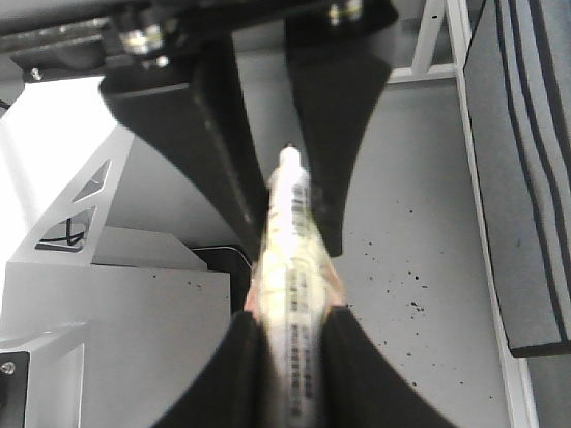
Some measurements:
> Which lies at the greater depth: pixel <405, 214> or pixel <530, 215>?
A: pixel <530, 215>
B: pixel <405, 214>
B
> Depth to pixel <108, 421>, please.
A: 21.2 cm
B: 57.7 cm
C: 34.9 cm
B
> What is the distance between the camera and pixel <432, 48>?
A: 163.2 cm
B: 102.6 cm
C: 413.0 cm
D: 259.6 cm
B
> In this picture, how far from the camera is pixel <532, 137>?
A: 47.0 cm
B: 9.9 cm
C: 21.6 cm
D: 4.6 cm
A
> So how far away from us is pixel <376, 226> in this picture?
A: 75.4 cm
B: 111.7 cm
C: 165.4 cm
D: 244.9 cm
B
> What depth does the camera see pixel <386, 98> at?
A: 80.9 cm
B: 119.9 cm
B
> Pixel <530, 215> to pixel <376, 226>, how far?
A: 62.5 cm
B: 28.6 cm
A
